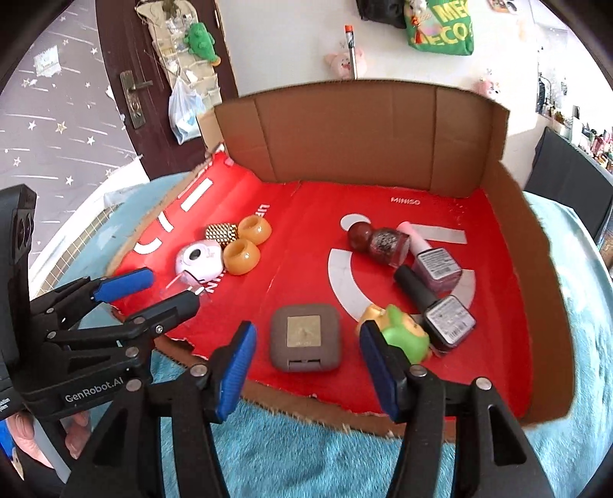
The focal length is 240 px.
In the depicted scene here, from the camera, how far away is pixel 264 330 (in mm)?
176

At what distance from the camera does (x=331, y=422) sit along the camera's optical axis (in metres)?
0.094

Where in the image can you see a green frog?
(200,42)

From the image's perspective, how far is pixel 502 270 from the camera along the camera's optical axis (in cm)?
15.3

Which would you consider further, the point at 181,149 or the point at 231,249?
the point at 181,149

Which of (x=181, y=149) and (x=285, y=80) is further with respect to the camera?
(x=285, y=80)

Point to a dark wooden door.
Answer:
(127,77)

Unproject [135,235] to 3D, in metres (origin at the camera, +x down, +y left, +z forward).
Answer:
(-0.033, 0.178, 0.195)

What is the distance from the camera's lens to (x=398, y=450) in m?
0.106

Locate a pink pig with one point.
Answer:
[340,61]

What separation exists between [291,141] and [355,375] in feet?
0.884

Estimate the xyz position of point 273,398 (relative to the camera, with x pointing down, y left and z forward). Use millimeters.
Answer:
(74, 19, 116)

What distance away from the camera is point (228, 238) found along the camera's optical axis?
0.761 ft

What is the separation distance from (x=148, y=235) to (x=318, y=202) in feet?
0.659

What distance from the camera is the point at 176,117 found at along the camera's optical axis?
712 mm

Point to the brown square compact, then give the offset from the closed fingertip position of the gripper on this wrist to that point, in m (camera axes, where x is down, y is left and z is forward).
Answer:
[305, 337], offset (0.010, 0.002, 0.019)

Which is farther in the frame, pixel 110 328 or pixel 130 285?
pixel 130 285

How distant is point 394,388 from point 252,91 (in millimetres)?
1524

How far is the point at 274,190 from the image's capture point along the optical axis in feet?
1.038

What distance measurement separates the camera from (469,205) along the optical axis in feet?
0.752

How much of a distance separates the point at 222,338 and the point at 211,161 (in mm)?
236
